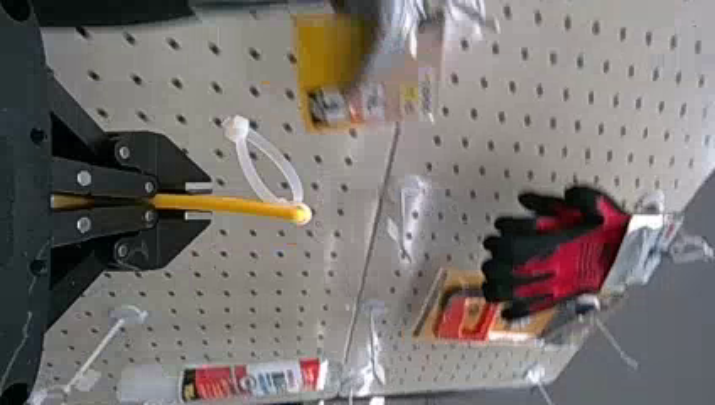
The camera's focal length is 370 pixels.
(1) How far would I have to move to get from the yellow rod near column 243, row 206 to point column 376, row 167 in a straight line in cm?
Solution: 23.1 cm
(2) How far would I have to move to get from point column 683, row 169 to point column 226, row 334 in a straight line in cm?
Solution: 57.6 cm
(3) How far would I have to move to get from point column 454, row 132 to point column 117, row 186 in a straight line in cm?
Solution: 29.4 cm
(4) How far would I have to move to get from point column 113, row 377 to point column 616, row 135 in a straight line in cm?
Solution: 65.1 cm
